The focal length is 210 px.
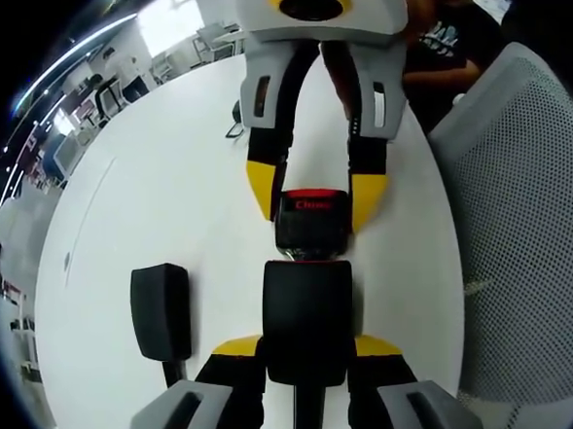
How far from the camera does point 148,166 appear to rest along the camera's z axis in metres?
0.253

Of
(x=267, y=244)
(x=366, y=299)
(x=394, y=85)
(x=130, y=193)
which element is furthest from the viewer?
(x=130, y=193)

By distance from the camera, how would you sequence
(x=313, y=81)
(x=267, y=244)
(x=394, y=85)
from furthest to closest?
(x=313, y=81), (x=267, y=244), (x=394, y=85)

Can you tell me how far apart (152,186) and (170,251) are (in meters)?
0.111

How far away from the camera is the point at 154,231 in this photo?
0.188 meters

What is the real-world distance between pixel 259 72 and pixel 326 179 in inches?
4.11

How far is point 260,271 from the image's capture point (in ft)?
0.477

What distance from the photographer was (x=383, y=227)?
144mm

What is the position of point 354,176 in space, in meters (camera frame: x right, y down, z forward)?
(0.040, -0.023, 0.118)

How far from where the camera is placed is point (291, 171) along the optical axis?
0.609 feet

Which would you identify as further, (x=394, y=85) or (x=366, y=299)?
(x=366, y=299)

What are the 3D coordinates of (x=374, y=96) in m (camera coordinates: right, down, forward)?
(0.047, -0.069, 0.096)

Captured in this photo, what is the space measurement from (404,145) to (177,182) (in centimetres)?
25.0

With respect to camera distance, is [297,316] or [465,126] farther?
[465,126]

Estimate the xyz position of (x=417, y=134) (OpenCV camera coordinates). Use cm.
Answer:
(14.5, -9.5, 18.7)

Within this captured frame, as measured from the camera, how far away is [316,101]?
0.795ft

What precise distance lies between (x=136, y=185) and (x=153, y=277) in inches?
7.29

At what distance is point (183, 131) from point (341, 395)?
36.3 cm

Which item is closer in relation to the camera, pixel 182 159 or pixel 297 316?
pixel 297 316

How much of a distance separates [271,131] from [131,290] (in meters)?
0.160

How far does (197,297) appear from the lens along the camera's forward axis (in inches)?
5.67

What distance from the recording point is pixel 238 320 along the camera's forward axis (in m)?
0.130

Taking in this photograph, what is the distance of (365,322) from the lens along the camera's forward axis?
114mm
